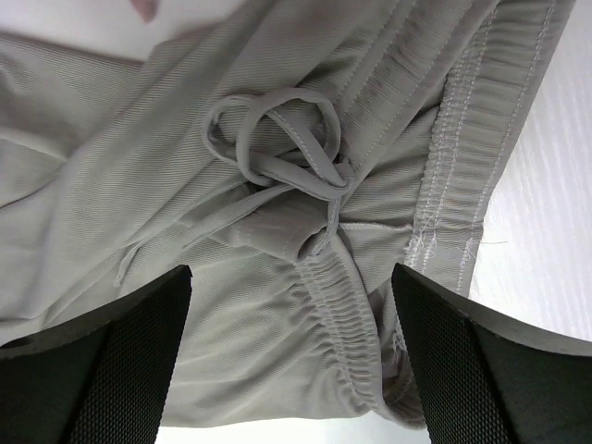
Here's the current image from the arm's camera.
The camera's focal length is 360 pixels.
Is pixel [375, 358] or is pixel [73, 374] the farther one from the camera? Answer: Probably pixel [375, 358].
Q: distance between pixel [73, 374] and pixel [158, 256]? Answer: It's about 166 mm.
Find the distance between pixel [492, 259] and the camera. Answer: That's 198 mm.
Report the depth value at pixel [59, 24]. Answer: 180 mm or so.
Who's farther from the camera here, pixel [536, 233] or pixel [158, 256]? Answer: Pixel [158, 256], by depth.
depth from camera for pixel [142, 157] Answer: About 203 mm from the camera.
I need the actual distance from pixel [536, 233] to pixel [492, 259], not the on-screen one. Answer: Close to 25 mm.
Measure pixel [59, 24] to pixel [375, 358], straight line. Answer: About 261 mm.
